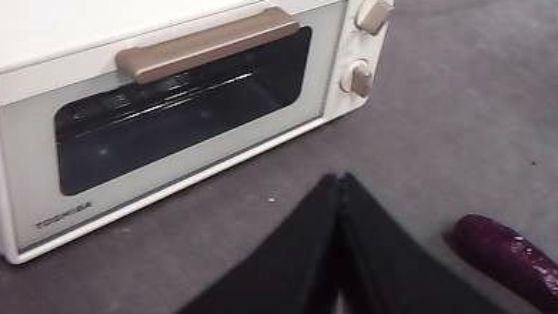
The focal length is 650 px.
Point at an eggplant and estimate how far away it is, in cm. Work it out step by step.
Location: (487, 243)
Endpoints: (516, 293), (543, 252)
Apparent size = √((543 - 516)² + (293 - 252)²) = 49 px
Real size ≈ 4.1 cm
Distance from the camera = focal length · real size / apparent size = 650 · 4.1 / 49 = 54.4 cm
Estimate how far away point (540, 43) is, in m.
0.908
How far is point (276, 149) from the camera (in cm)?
65.0
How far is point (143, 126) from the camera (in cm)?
48.1
